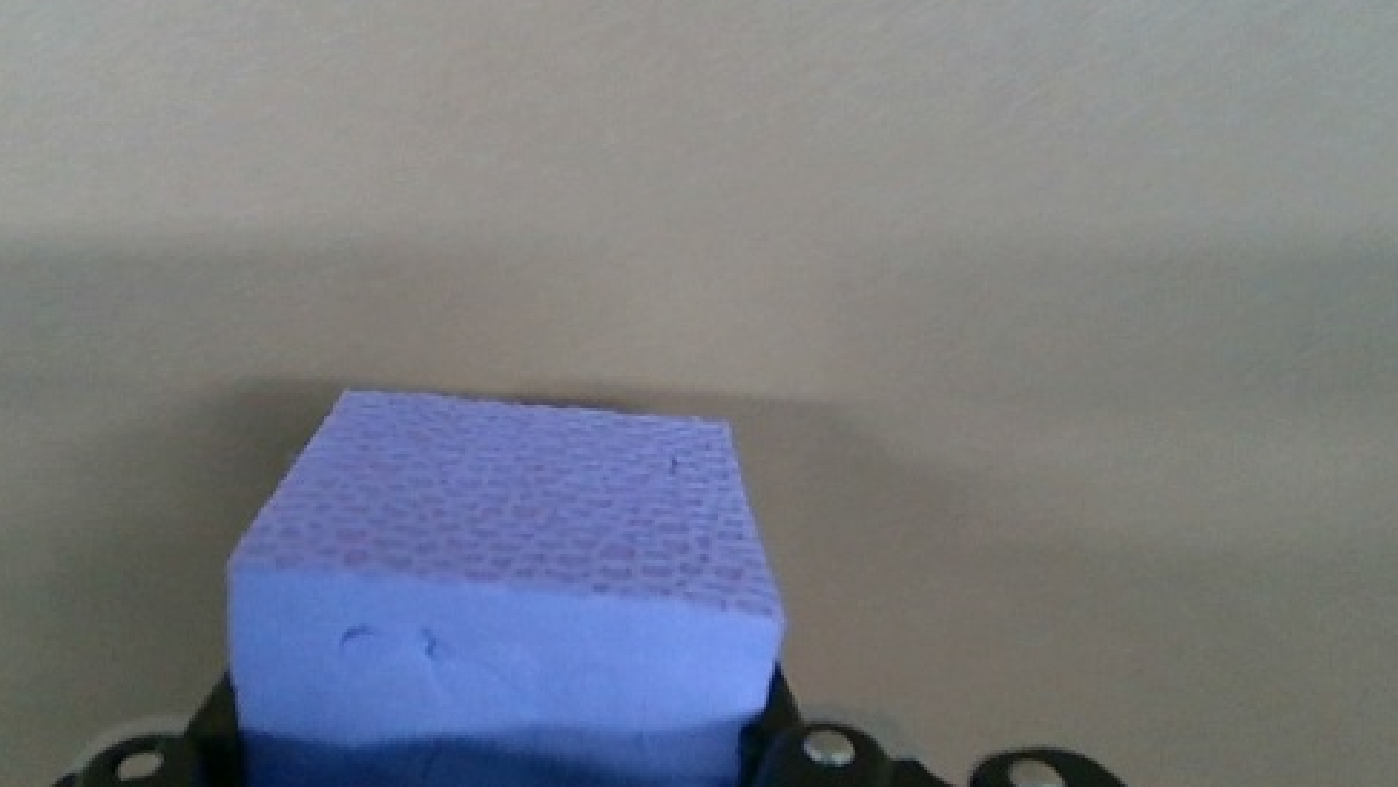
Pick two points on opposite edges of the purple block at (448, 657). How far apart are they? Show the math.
Real size ~ 5.8 cm
Edge pixels: (231, 657), (776, 657)
Size in the image = 776 - 231 = 545 px
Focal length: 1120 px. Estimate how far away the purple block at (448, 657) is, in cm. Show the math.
Distance from the camera = focal length * real size / size in the image = 1120 * 5.8 / 545 = 11.9 cm
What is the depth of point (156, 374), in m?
0.224
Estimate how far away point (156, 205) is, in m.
0.219
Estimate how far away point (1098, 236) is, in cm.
20.7
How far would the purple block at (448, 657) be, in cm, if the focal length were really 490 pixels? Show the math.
Distance from the camera = focal length * real size / size in the image = 490 * 5.8 / 545 = 5.2 cm
